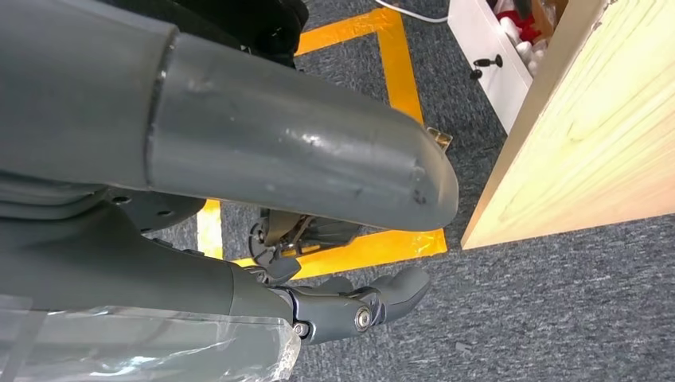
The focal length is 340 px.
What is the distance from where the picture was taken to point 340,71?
0.82m

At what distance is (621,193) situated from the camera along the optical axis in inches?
13.41

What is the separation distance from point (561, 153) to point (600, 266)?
51.3cm

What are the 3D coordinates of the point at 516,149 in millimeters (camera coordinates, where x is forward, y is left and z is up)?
(188, -99, 26)

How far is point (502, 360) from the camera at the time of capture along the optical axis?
0.58 metres

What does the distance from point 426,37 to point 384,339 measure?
658 millimetres

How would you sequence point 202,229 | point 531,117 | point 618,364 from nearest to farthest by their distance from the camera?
point 531,117 < point 618,364 < point 202,229

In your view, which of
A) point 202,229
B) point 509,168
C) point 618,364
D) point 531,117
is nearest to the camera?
point 531,117

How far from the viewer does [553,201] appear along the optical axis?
33.1 cm

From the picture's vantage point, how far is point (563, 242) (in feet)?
1.96

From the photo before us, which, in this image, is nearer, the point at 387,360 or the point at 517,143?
the point at 517,143

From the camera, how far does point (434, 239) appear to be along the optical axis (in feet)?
2.17

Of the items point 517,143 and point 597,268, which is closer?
point 517,143

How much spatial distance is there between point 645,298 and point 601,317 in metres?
0.07

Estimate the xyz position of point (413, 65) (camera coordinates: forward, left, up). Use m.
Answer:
(0.769, -0.173, 0.292)

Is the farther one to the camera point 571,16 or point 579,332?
point 579,332

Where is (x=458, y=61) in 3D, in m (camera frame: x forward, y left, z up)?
(0.741, -0.264, 0.291)

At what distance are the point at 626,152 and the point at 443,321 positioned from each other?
1.571ft

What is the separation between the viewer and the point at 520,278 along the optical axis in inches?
23.72

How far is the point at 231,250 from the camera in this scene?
78.4 cm

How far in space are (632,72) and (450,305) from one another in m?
0.57

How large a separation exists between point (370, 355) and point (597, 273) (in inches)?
16.46

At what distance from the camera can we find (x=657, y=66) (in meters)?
0.12
